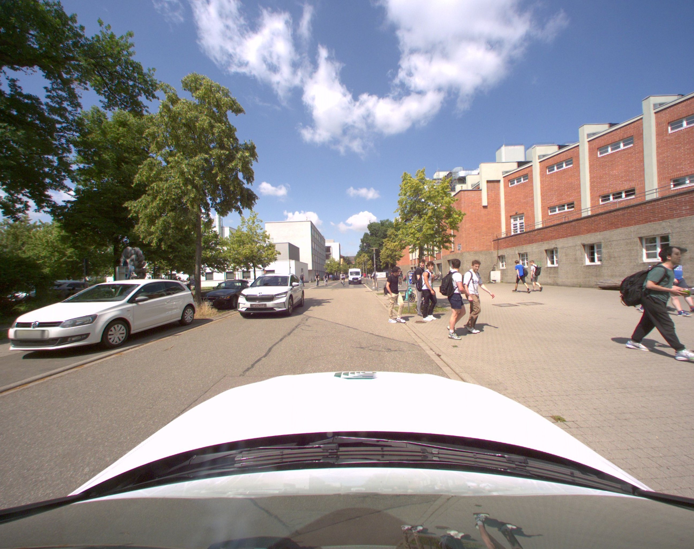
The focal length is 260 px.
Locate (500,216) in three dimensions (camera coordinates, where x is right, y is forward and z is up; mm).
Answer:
(14292, 24927, 5290)

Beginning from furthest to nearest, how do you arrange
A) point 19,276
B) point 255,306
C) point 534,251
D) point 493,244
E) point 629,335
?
point 493,244
point 534,251
point 19,276
point 255,306
point 629,335

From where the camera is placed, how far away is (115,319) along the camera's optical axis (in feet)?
18.4

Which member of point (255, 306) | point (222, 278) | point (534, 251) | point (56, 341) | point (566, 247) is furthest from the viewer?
point (222, 278)

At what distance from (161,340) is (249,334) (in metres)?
2.07

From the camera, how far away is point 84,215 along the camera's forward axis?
15.5 m

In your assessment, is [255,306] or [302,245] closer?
[255,306]

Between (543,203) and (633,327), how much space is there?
21636 mm

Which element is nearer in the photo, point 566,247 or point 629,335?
point 629,335

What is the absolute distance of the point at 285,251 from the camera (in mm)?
51542

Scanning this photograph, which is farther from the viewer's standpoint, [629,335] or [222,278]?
[222,278]

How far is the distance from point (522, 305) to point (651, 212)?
27.2 ft

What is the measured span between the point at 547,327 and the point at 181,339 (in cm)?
906

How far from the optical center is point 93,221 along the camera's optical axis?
15112mm

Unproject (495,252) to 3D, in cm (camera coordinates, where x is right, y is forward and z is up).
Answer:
(1364, 2465, 193)

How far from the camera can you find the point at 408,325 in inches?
298

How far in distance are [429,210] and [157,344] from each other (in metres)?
8.79

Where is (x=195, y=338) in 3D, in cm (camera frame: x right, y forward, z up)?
(-397, 661, -163)

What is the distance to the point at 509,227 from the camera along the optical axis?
80.3 ft

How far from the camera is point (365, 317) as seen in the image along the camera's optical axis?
917cm

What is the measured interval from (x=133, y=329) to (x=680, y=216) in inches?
769

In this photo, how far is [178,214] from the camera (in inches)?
370

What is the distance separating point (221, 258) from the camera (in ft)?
101
